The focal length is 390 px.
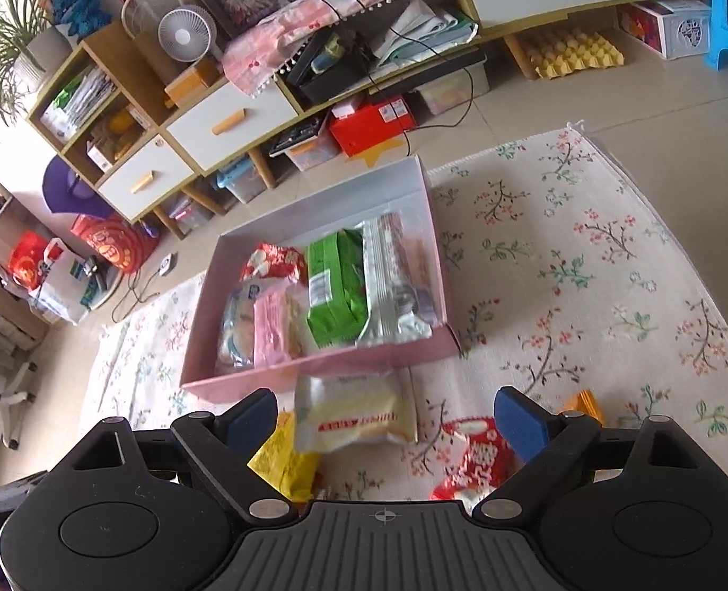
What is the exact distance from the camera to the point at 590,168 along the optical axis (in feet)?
1.010

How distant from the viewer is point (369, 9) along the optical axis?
776 millimetres

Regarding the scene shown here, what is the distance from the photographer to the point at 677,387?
0.182 m

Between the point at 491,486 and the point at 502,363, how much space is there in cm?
8.9

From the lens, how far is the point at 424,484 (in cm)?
23.5

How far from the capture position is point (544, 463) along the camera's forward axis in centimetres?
6.7

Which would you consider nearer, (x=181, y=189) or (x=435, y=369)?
(x=435, y=369)

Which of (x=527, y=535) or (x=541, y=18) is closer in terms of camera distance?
(x=527, y=535)

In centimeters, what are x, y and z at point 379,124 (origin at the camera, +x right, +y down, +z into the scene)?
(4.0, -47.9, 103.9)

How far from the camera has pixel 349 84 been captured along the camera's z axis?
3.058 feet

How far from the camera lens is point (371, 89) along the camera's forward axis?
0.957m

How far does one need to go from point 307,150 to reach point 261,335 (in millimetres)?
919

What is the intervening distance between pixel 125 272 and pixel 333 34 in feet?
4.121

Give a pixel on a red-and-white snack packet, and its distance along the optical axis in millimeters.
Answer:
[474,462], 198 millimeters

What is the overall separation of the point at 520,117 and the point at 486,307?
81.0 cm

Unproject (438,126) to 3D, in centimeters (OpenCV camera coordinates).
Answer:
(20.1, -46.4, 100.6)

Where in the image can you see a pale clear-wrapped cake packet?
[354, 412]

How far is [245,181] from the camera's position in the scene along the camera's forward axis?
1.220 meters
